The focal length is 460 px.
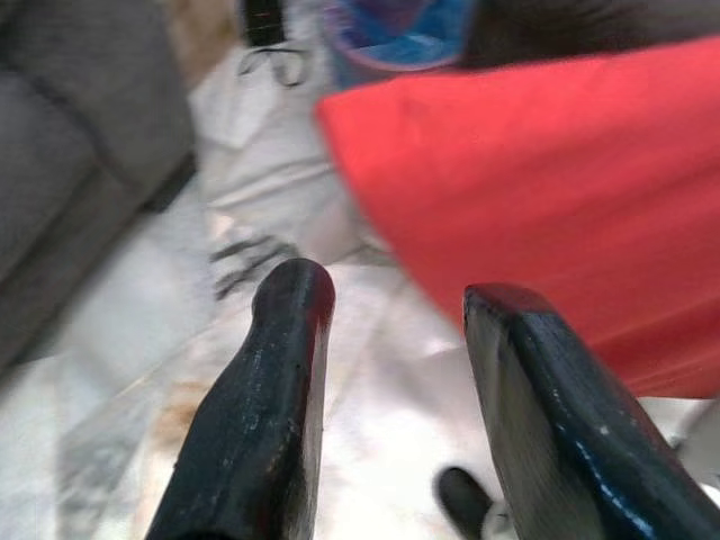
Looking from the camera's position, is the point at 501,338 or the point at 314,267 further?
the point at 314,267

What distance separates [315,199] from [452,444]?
494mm

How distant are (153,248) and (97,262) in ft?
0.355

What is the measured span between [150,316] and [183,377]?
0.132m

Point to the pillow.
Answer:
(540, 215)

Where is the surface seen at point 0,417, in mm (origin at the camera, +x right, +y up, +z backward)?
(-601, -247, -756)

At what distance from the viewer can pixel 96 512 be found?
27.08 inches

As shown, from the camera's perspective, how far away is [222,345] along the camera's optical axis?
779mm

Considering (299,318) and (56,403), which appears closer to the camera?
(299,318)

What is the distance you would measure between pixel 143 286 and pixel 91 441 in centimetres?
26.7

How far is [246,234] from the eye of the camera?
0.852m

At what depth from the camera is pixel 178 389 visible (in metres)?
0.755

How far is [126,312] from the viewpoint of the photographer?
0.813 metres

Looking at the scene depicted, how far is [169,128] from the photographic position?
0.767 m

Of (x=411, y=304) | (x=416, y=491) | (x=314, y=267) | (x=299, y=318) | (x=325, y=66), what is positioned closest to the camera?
(x=299, y=318)

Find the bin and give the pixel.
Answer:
(394, 27)

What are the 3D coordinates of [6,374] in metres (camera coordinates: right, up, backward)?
(-0.616, -0.181, -0.786)

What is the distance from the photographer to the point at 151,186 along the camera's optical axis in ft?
2.593

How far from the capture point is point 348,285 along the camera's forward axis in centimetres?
80.3
